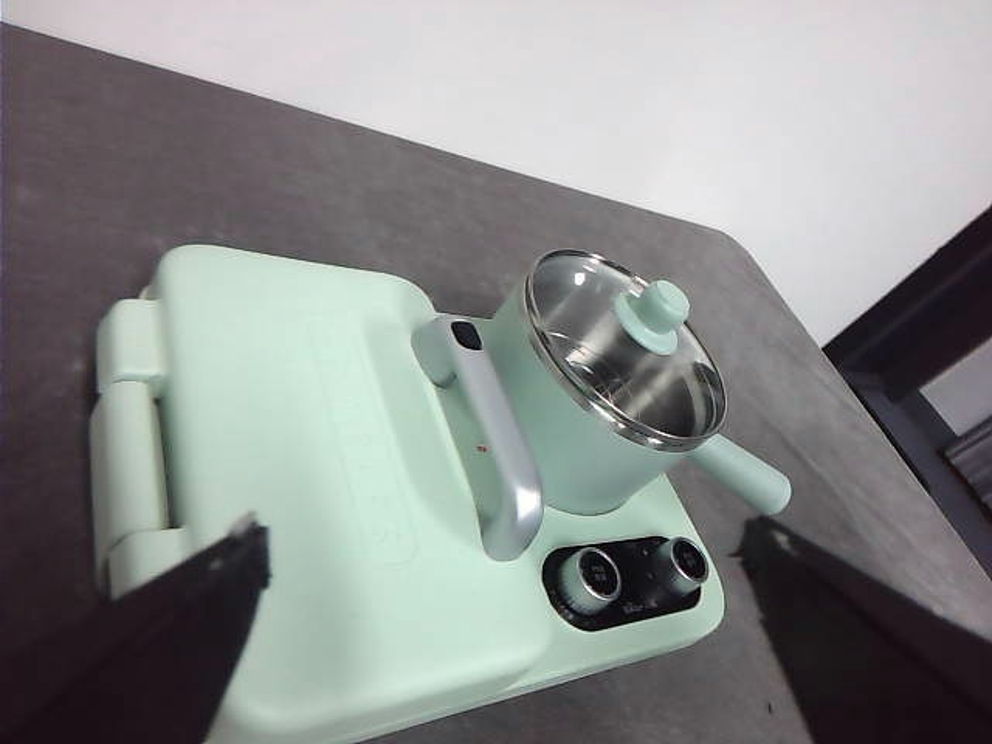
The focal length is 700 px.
Length of the lid? Use centimetres. -> 15.3
Checking: how far is the lid at pixel (611, 329) from the mint-green knob at pixel (653, 313)? Use centimetres. -> 2.8
